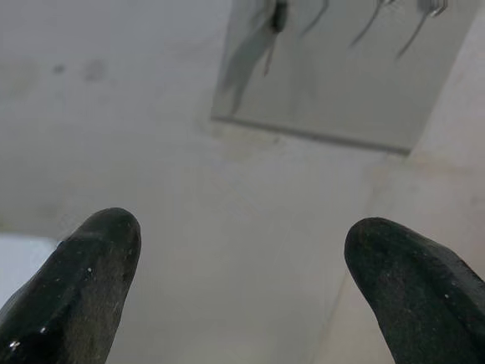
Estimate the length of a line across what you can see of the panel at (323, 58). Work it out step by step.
True size ≈ 29.0 cm
Opposite edges: (224, 42), (447, 78)
Size in pixels = √((447 − 224)² + (78 − 42)²) = 226 px
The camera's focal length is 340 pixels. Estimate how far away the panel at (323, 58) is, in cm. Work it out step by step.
Depth = focal length × true size / size in pixels = 340 × 29.0 / 226 = 43.6 cm
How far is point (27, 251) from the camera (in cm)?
33.8
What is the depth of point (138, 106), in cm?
42.2
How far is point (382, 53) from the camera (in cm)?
40.8
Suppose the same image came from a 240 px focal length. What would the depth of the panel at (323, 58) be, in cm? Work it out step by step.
Depth = focal length × true size / size in pixels = 240 × 29.0 / 226 = 30.8 cm
